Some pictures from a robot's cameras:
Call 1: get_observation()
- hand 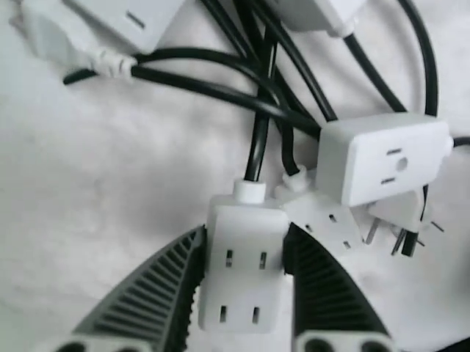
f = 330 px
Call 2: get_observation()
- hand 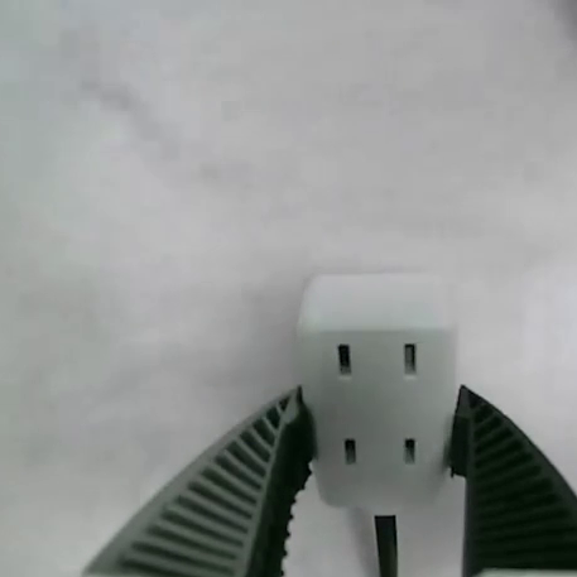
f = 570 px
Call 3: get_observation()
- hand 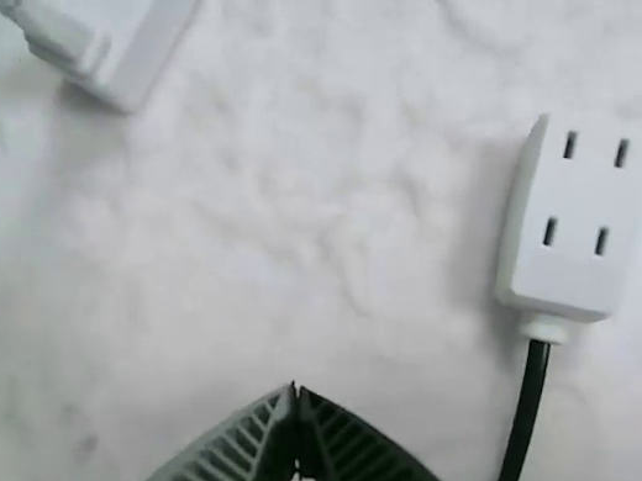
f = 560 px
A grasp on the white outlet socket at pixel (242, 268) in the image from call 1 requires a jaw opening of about 0.03m.
